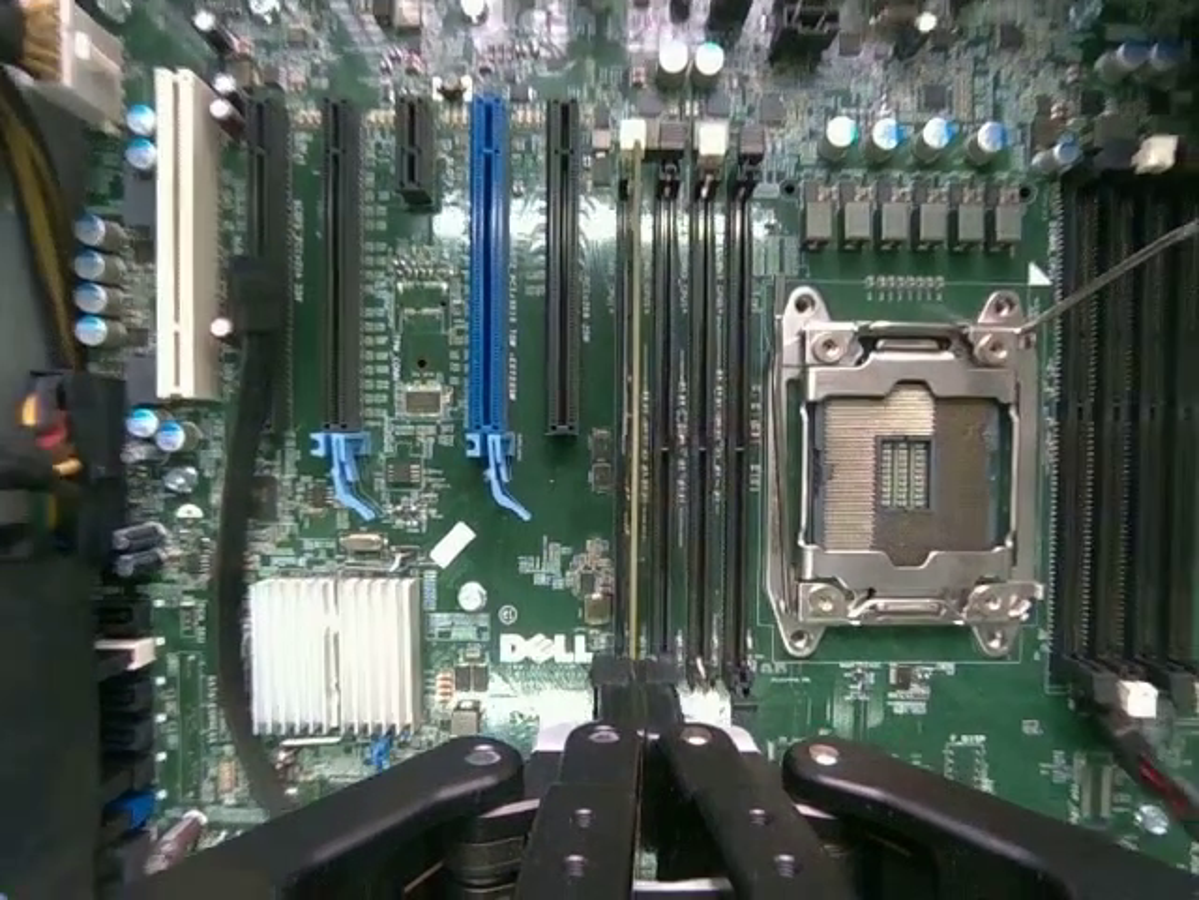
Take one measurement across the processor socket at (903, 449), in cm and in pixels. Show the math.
Actual size ≈ 8.3 cm
Edges: (903, 323), (903, 623)
Apparent size = 623 - 323 = 300 px
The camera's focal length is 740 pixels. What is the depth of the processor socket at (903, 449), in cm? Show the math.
Depth = focal length · actual size / apparent size = 740 · 8.3 / 300 = 20.5 cm
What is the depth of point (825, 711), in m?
0.21
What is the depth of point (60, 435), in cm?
16.8
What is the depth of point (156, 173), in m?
0.20
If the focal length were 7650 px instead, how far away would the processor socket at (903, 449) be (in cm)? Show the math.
Depth = focal length · actual size / apparent size = 7650 · 8.3 / 300 = 211.7 cm
